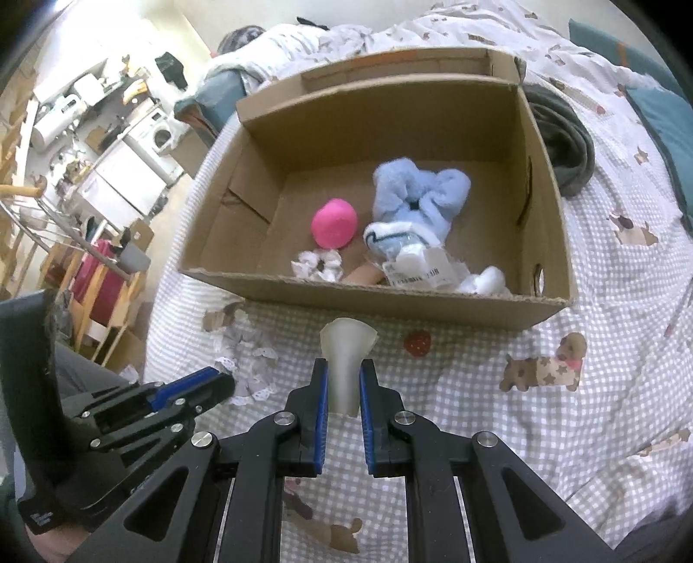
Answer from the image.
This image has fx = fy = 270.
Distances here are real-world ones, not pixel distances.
Straight-line distance, the spot at x=526, y=137 to the spot at x=380, y=100: 127 millimeters.
Straight-line distance, the spot at x=346, y=175 to the spot at x=156, y=400: 286 millimeters.
Straight-line distance, the spot at x=231, y=448 to the spot at x=498, y=234: 241 millimeters.
For the spot at x=498, y=234 versus the spot at x=526, y=137, closer to the camera is the spot at x=526, y=137.
Measured from the camera, the spot at x=380, y=100 is 185 millimeters away.
The distance between the camera and the spot at x=346, y=175 comes out to 284 millimeters.
